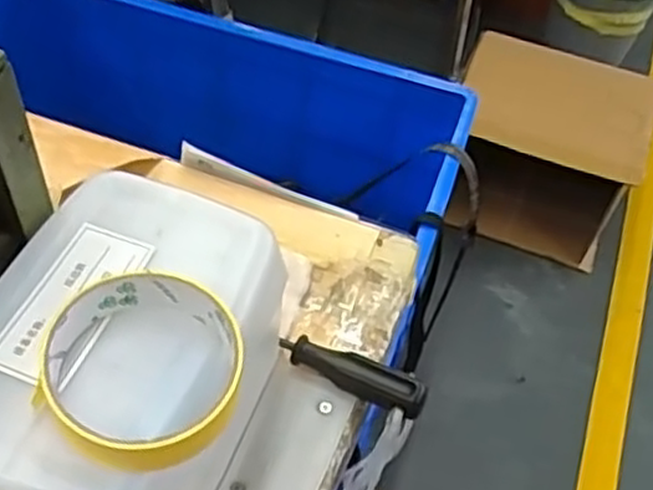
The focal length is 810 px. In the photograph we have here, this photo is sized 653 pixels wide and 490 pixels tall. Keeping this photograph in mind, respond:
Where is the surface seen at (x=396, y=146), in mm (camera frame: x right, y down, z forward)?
(113, -160, 1327)

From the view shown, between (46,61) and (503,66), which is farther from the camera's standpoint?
(503,66)

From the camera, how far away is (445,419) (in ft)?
4.683

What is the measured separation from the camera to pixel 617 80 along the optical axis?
4.980 ft

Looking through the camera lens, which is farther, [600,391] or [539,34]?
[539,34]

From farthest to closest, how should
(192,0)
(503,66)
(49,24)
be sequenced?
1. (192,0)
2. (503,66)
3. (49,24)

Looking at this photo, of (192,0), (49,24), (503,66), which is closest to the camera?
(49,24)

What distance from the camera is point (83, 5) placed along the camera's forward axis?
1.352 metres

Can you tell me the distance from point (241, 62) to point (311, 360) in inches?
38.70

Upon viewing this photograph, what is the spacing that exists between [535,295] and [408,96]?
513 mm

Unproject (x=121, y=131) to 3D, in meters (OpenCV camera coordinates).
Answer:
(-0.384, -0.213, 1.511)

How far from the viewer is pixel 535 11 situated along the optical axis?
197.6 cm

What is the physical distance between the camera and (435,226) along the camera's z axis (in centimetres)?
108.8

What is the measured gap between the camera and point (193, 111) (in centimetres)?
147.9

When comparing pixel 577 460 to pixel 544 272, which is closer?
pixel 577 460

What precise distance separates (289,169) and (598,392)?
2.261 feet

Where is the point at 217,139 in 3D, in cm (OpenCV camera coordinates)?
(-20.3, -19.5, 150.2)

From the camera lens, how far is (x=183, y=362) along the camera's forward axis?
36.2 cm

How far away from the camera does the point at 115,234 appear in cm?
39.9

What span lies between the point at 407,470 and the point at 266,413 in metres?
0.926

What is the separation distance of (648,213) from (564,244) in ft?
0.745

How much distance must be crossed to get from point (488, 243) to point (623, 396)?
1.245ft

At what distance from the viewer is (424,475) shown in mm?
1366
